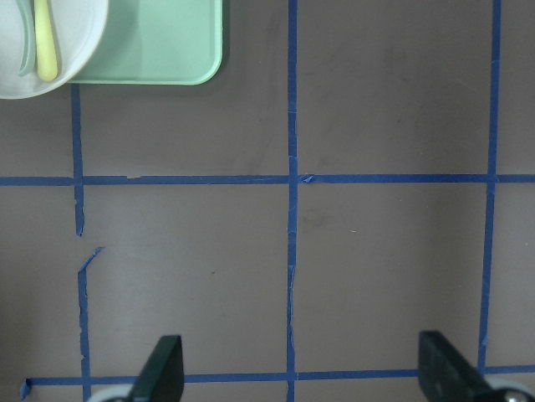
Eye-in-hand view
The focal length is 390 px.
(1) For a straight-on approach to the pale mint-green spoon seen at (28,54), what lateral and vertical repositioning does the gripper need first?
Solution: 277 mm to the left and 191 mm up
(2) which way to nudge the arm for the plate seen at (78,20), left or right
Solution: left
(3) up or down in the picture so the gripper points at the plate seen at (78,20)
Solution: up
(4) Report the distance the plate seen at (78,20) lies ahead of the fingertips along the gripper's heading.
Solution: about 287 mm
